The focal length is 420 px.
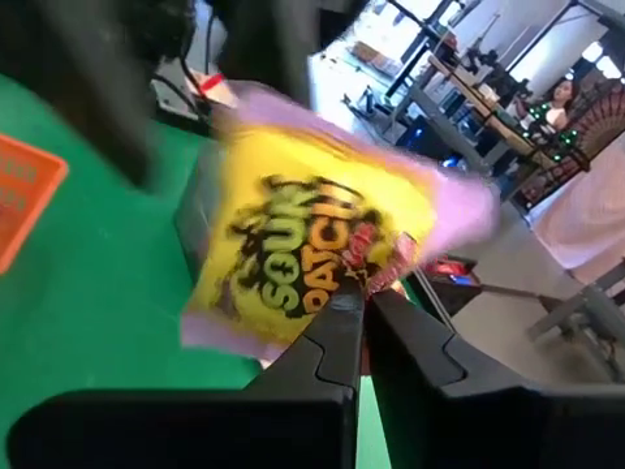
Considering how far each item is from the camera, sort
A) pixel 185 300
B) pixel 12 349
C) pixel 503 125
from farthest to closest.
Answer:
pixel 503 125 → pixel 185 300 → pixel 12 349

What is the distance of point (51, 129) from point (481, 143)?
3.780 metres

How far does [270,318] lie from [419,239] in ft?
0.144

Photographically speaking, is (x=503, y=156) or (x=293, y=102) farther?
(x=503, y=156)

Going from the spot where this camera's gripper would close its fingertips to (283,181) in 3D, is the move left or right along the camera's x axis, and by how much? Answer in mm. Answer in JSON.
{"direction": "left", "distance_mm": 23}

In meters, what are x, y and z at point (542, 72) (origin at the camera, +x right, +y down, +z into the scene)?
(2.318, -1.634, 4.128)

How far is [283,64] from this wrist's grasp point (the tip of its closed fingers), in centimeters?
7.6

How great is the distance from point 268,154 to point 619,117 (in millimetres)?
4504

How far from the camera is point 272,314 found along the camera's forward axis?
0.112m

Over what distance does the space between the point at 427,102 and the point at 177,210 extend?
12.434 ft

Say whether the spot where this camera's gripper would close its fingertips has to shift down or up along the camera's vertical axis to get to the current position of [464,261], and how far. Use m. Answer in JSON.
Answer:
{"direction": "down", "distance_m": 0.106}

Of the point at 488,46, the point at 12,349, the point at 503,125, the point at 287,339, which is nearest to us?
the point at 287,339

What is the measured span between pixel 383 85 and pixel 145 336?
174.62 inches

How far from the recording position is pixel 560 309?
2.905m

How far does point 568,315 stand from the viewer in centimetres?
288.1

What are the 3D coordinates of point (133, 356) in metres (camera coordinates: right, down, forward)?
(-0.124, 0.084, 0.297)

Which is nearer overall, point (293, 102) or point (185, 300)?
point (293, 102)

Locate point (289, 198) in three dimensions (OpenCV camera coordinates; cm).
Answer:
(-0.6, -0.9, 10.9)

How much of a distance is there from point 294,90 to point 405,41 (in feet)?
14.691

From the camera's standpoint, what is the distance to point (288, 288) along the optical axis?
11.0cm

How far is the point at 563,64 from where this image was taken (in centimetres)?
406.3

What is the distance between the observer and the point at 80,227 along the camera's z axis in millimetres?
348

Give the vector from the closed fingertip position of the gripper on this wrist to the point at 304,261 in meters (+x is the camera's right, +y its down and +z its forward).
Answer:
(-0.018, -0.012, 0.000)

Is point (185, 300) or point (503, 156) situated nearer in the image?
point (185, 300)

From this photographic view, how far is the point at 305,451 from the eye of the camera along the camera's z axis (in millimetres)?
35

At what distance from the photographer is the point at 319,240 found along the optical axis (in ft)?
0.353

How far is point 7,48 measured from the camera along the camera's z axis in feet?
0.357
